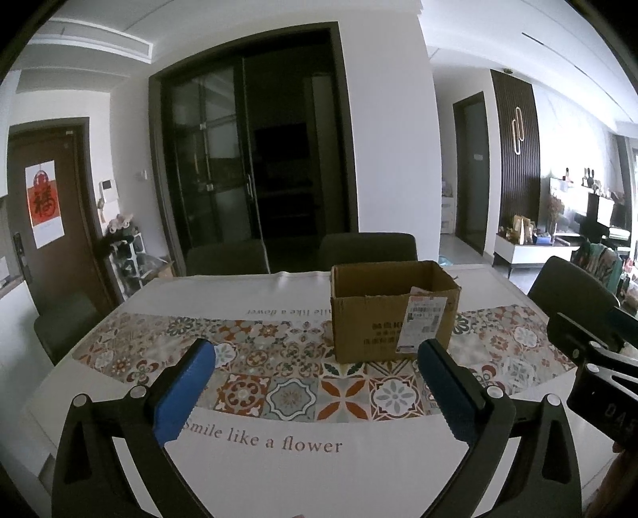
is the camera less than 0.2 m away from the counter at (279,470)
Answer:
No
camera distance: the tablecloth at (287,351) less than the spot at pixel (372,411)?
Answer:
No
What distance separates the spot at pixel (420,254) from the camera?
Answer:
1.660 m
